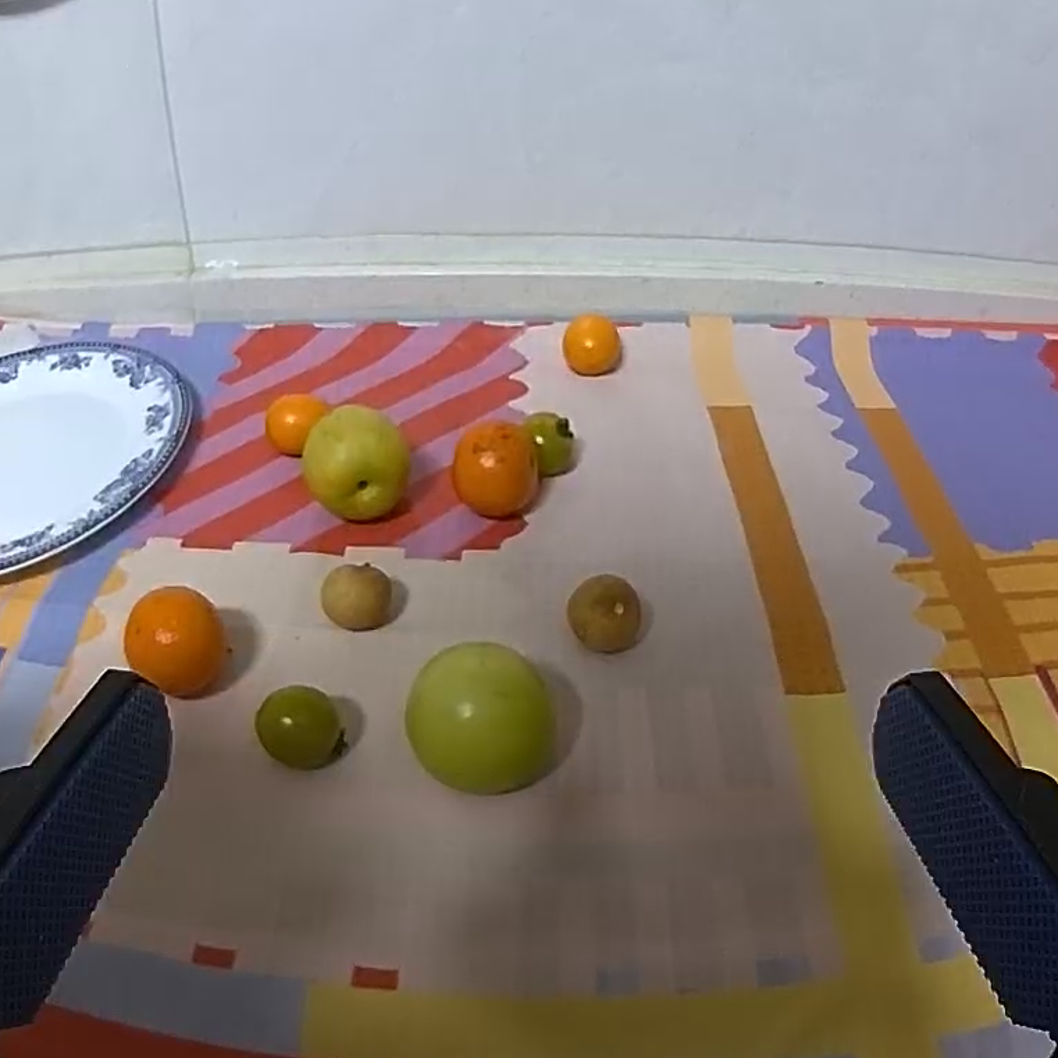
If the large green apple at (480, 716) and the small green fruit at (299, 723) were both measured, the longer would be the large green apple.
If the robot picked up the small green fruit at (299, 723), it would carry it to the large green apple at (480, 716) by moving it to the right in the frame.
Toward the large green apple at (480, 716), the yellow-green apple at (356, 460) needs a camera-frame move of 57 millimeters right, 74 millimeters down and 106 millimeters back.
